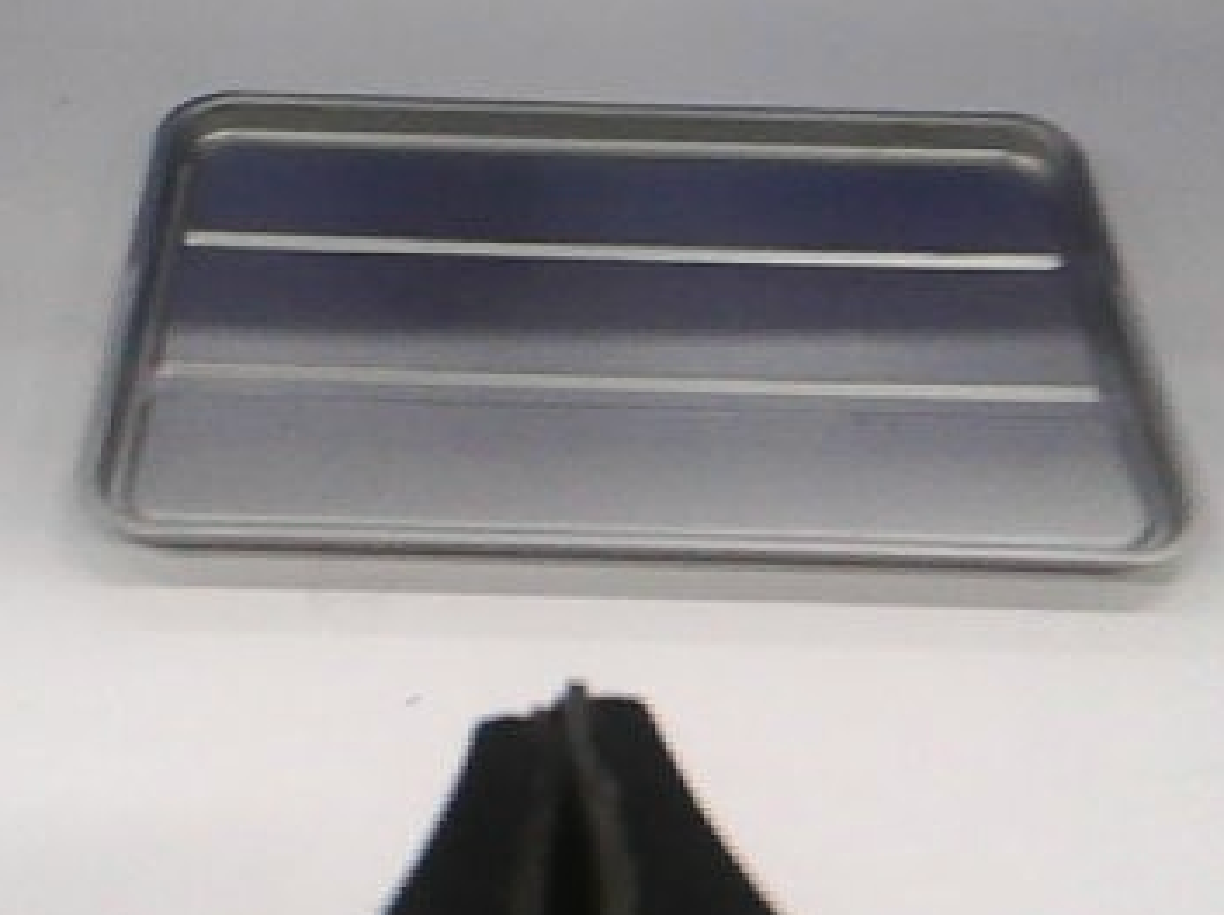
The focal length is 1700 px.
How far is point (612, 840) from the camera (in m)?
0.09
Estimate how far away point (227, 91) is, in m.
0.46
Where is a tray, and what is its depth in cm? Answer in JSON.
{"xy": [771, 337], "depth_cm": 40.2}
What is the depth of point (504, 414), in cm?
38.3
